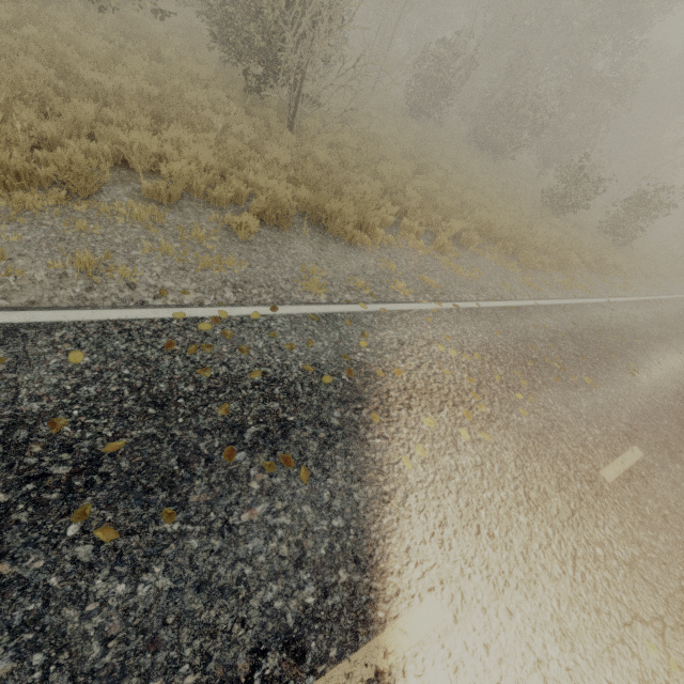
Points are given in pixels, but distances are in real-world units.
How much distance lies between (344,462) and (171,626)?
5.78 feet

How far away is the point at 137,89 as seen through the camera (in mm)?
7719

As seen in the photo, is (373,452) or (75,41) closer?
(373,452)

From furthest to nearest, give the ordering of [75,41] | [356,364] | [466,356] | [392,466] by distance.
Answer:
[75,41]
[466,356]
[356,364]
[392,466]

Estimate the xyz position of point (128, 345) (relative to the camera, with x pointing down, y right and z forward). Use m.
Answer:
(0.04, -2.13, 3.42)

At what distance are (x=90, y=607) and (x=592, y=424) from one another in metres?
6.65

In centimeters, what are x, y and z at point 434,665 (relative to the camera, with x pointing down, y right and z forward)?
(239, 68, 253)

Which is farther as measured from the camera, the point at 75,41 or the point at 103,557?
the point at 75,41

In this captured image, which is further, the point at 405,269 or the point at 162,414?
the point at 405,269

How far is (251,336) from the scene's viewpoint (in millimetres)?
4145

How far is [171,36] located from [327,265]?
12.7 m

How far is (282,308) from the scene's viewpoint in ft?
15.6

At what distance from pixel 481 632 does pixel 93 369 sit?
403 cm

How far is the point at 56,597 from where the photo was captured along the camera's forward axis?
2031 mm

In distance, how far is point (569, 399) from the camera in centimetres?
588

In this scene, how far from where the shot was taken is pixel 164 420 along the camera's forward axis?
3.01 meters

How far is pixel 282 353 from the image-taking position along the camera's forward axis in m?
4.12

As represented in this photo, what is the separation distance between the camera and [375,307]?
5684 mm

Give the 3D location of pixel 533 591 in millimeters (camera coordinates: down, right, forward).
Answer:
(2356, 1811, 3229)

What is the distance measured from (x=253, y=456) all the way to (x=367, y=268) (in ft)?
15.3

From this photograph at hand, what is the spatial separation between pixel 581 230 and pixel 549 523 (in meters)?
18.2

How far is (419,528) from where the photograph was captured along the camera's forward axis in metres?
3.21

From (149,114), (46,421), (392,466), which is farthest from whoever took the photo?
(149,114)
